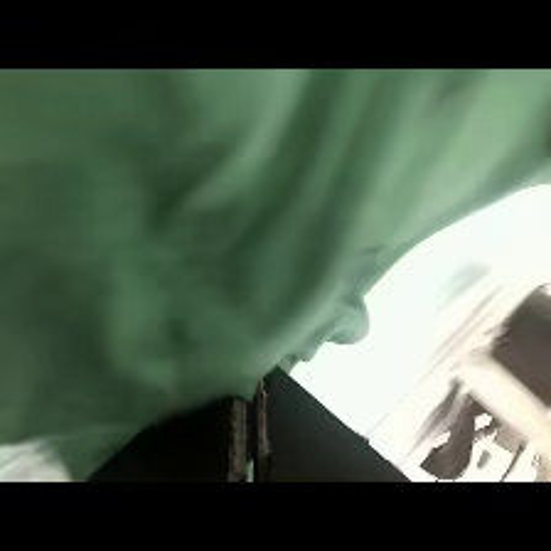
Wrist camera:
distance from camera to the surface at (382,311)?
I'd estimate 344 mm.
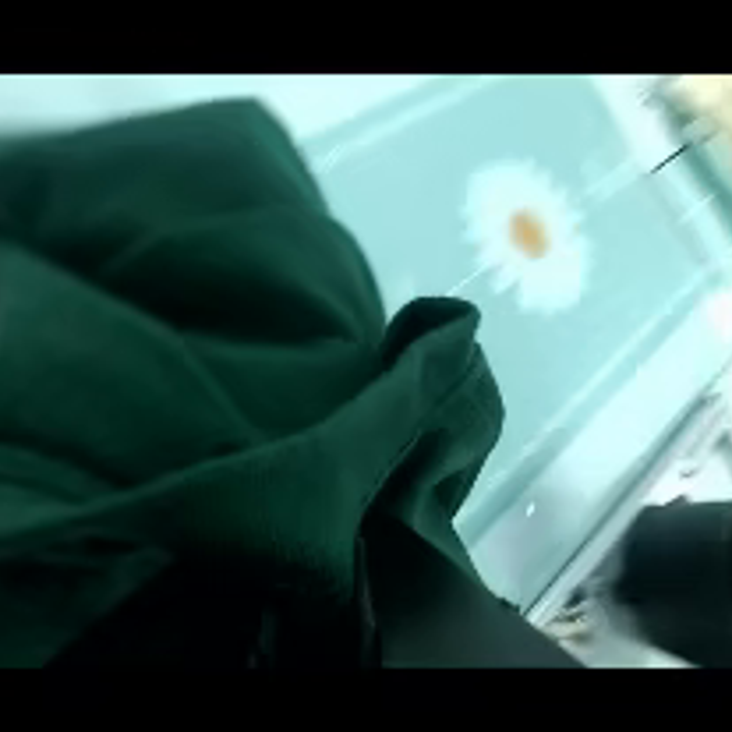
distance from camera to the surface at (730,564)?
I'd estimate 482 mm.
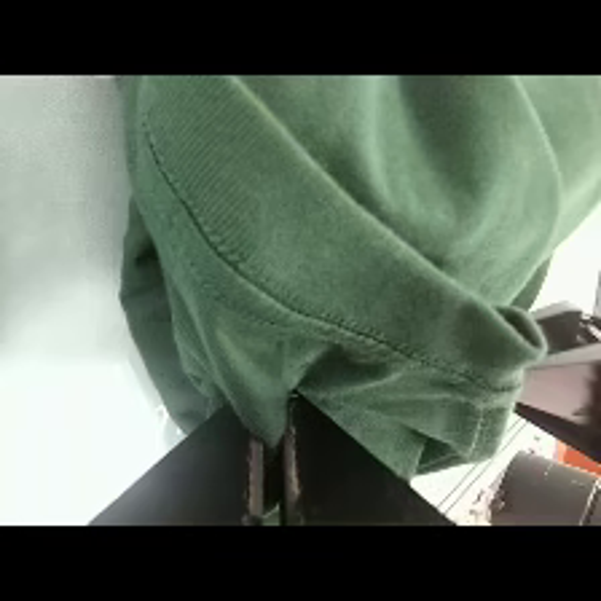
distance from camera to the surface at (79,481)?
I'd estimate 206 mm.
